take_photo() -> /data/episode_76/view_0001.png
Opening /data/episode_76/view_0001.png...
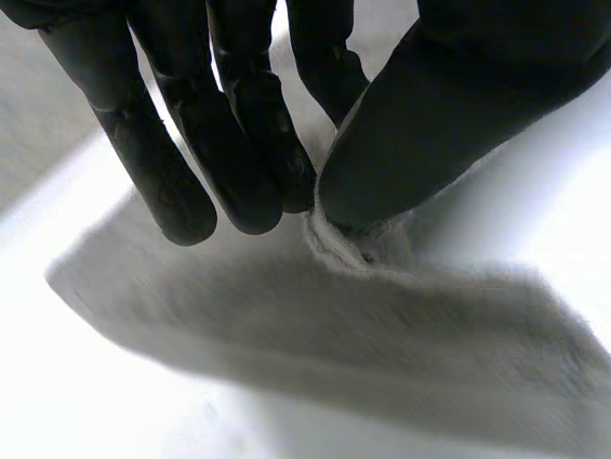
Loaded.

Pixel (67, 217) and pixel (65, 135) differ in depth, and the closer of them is pixel (67, 217).
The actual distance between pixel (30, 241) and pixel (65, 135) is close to 234 millimetres.
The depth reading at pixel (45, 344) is 297 millimetres.
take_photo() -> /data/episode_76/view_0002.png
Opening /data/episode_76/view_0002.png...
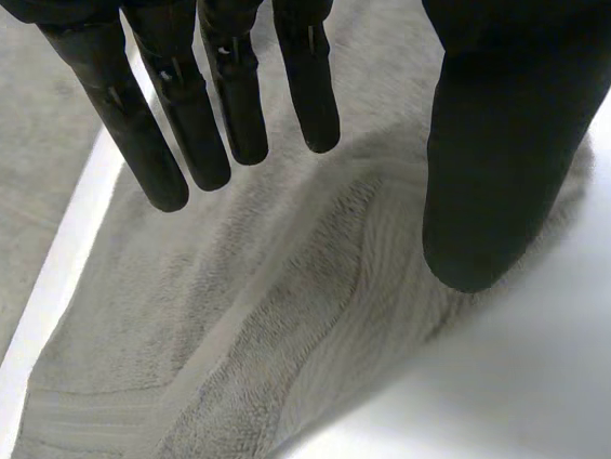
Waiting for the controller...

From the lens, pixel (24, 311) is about 565 millimetres away.
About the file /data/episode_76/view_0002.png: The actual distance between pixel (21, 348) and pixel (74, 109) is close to 376 millimetres.
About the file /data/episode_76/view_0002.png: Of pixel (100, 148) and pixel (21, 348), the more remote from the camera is pixel (100, 148).
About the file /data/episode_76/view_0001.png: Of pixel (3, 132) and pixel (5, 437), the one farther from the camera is pixel (3, 132).
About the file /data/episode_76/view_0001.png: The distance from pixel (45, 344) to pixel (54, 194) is 296 millimetres.
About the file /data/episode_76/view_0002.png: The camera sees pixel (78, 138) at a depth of 674 millimetres.
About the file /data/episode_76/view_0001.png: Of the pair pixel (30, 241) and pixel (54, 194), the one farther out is pixel (54, 194).
